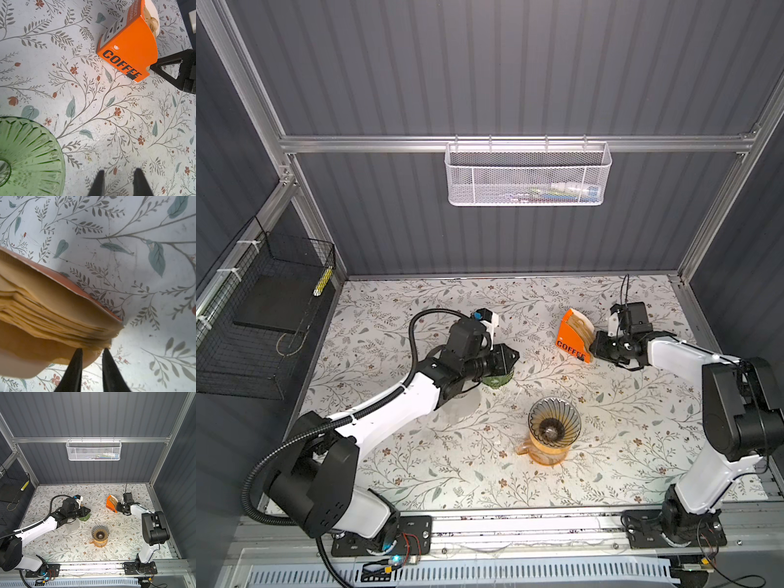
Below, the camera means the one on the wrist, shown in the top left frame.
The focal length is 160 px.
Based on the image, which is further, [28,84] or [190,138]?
[190,138]

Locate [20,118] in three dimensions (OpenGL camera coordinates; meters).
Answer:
(-0.064, -0.015, -0.150)

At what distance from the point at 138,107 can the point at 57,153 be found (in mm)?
216

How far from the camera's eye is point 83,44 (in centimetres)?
29.8

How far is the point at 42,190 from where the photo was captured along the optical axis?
169 mm

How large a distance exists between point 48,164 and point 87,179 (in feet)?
0.340

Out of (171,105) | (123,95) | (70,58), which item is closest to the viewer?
(70,58)

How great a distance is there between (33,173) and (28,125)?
0.073 m

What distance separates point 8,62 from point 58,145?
0.136m

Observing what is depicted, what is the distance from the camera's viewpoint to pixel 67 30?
0.286m

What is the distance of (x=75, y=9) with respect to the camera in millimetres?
303

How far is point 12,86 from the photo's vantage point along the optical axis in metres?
0.228

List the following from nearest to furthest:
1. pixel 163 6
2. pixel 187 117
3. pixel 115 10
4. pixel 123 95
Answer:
1. pixel 123 95
2. pixel 115 10
3. pixel 187 117
4. pixel 163 6

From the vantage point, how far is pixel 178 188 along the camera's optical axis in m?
0.351

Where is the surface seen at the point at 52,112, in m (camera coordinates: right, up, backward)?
(-0.063, -0.018, -0.248)

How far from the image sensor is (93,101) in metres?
0.286

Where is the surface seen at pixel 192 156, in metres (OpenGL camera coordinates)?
(0.245, -0.140, -0.403)

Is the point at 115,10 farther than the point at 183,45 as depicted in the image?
No

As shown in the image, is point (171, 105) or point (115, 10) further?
point (171, 105)

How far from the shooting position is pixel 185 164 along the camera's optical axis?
382mm

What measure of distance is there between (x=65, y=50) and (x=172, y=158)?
31.5cm

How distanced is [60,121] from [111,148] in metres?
0.099

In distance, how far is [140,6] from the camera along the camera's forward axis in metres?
0.225
